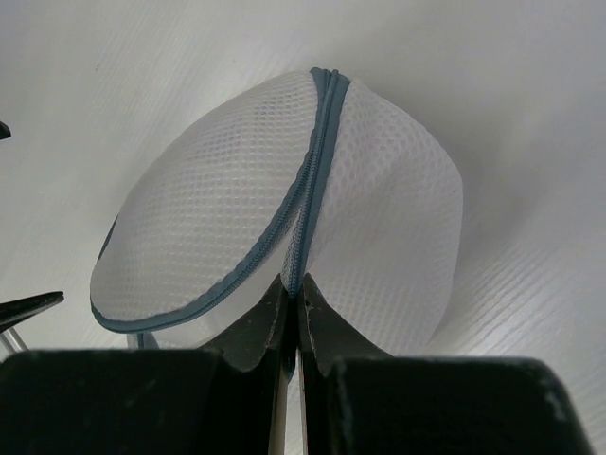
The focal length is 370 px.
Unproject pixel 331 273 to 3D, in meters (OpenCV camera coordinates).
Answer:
(0.013, 0.019, 0.166)

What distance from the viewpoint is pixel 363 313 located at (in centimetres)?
17.4

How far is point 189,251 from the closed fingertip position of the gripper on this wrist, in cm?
4.5

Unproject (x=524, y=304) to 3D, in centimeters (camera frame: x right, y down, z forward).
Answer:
(11.7, 3.9, 19.4)

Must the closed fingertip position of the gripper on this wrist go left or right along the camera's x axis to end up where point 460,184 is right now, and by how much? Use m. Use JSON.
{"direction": "right", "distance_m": 0.083}

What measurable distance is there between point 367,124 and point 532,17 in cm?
10.4

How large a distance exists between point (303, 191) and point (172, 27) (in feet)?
0.635

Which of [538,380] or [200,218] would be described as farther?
[200,218]

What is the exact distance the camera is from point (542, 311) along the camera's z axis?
19.1 cm

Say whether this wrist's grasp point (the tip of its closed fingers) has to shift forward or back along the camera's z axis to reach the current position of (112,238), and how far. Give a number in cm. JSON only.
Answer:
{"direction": "forward", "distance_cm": 3.9}

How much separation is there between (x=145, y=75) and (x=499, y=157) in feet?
0.805

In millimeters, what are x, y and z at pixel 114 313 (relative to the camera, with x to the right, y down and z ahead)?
(-86, 37, 167)

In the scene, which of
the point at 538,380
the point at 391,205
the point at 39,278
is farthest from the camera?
the point at 39,278

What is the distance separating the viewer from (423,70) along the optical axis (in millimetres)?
200

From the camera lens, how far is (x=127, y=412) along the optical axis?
0.031 metres

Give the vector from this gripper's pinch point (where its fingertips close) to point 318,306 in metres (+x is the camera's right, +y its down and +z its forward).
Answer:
(0.008, 0.001, -0.044)

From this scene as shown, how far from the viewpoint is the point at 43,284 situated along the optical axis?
1.142ft

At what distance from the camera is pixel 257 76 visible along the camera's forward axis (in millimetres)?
238

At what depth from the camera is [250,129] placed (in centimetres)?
16.2

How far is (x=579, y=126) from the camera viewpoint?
0.176 meters

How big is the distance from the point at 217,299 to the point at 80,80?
0.851 ft

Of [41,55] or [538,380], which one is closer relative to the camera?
[538,380]

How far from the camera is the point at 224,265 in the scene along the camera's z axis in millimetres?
144

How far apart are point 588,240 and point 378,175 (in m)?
0.114

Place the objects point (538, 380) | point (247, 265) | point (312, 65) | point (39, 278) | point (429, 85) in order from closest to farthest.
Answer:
1. point (538, 380)
2. point (247, 265)
3. point (429, 85)
4. point (312, 65)
5. point (39, 278)

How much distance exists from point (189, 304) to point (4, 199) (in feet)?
1.074

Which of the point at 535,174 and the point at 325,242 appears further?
the point at 535,174
